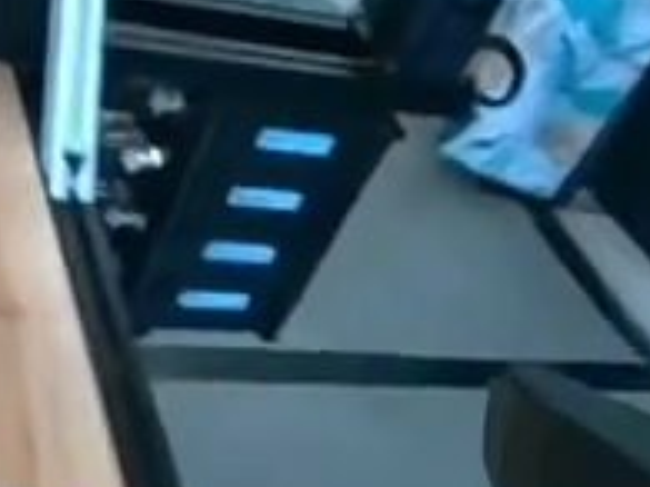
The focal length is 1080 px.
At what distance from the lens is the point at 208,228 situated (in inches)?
25.83

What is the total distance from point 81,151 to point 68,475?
17.3 cm

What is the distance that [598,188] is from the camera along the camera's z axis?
2.410 metres

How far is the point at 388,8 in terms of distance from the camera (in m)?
0.661

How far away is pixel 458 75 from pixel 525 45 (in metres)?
1.530

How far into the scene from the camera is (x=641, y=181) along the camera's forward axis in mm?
2327

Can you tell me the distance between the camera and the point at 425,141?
93.82 inches

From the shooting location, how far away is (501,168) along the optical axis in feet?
7.550

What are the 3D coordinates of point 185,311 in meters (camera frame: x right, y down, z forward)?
(-0.092, 0.044, 0.697)

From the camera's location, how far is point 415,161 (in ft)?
7.549

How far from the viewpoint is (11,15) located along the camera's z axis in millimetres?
523

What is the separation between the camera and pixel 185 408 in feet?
4.969

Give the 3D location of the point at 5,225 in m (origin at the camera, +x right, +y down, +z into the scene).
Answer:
(-0.137, -0.008, 0.448)

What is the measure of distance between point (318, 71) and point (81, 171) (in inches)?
7.19

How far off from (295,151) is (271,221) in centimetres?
5.2

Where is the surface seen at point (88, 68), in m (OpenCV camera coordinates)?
(-0.109, -0.081, 0.487)
